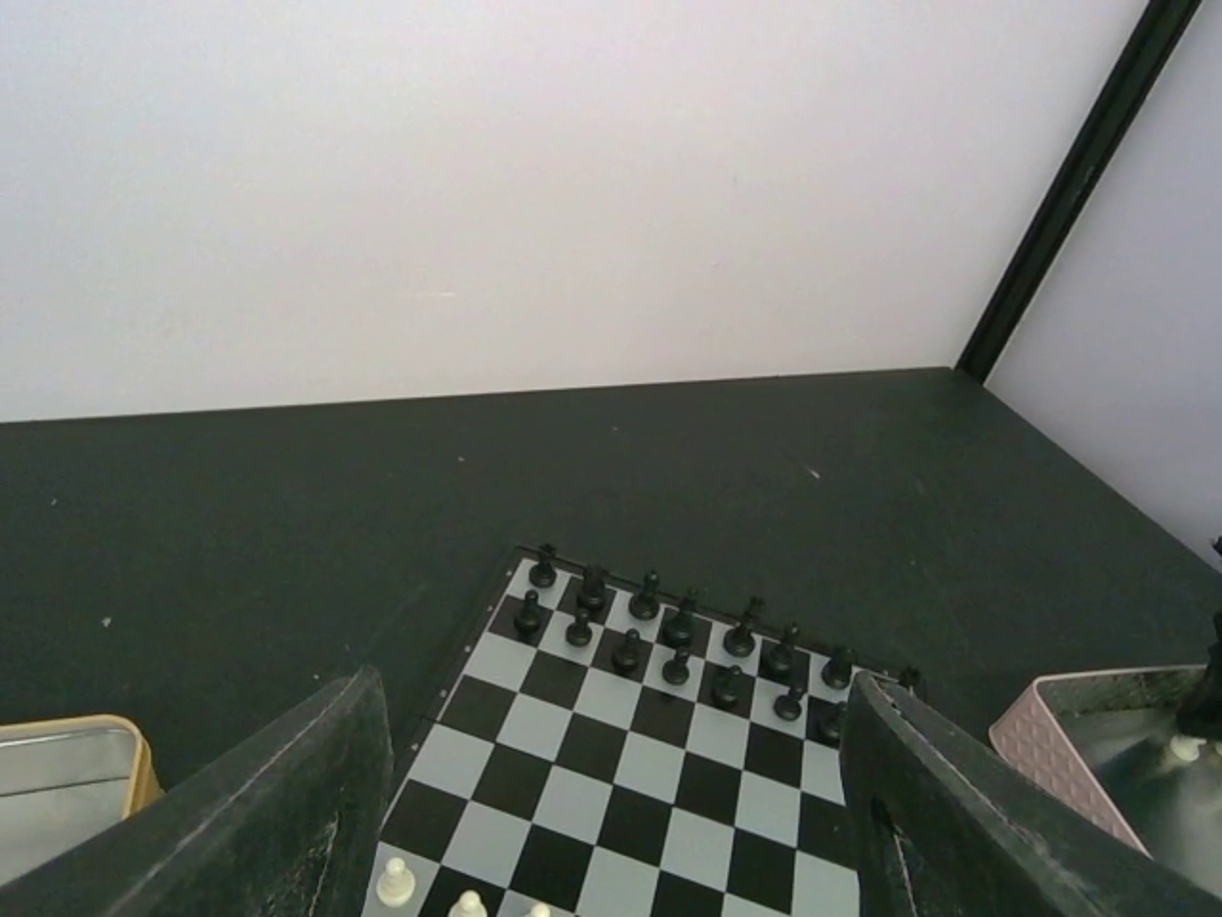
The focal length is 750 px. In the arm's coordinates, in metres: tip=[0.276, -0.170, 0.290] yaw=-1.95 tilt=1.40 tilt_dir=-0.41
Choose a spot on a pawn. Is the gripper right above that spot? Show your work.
Pawn: at (676, 673)
Going straight down, the gripper lands: below the picture
Offset right in the picture: about 0.083 m
Offset up in the picture: about 0.218 m
Picture right, in the arm's axes = (cos(yaw), sin(yaw)) = (cos(-1.95), sin(-1.95)) = (-0.370, -0.929)
Picture up, in the arm's axes = (-sin(yaw), cos(yaw)) = (0.929, -0.370)
Move = offset right * picture right + offset up * picture up = 0.083 * (-0.370, -0.929) + 0.218 * (0.929, -0.370) = (0.172, -0.158) m
Goal = tip + move = (0.276, -0.170) + (0.172, -0.158) = (0.448, -0.328) m
Length of the move = sqrt(0.172^2 + (-0.158)^2) = 0.234 m
Lined up (within 0.02 m)? 0.234 >= 0.02, so no
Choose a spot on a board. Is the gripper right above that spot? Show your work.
Board: at (592, 791)
Going straight down, the gripper lands: below the picture
Offset right in the picture: about 0.039 m
Offset up in the picture: about 0.145 m
Picture right, in the arm's axes = (cos(yaw), sin(yaw)) = (cos(-1.95), sin(-1.95)) = (-0.370, -0.929)
Picture up, in the arm's axes = (-sin(yaw), cos(yaw)) = (0.929, -0.370)
Move = offset right * picture right + offset up * picture up = 0.039 * (-0.370, -0.929) + 0.145 * (0.929, -0.370) = (0.120, -0.090) m
Goal = tip + move = (0.276, -0.170) + (0.120, -0.090) = (0.396, -0.260) m
Length of the move = sqrt(0.120^2 + (-0.090)^2) = 0.150 m
Lined up (within 0.02 m)? 0.150 >= 0.02, so no
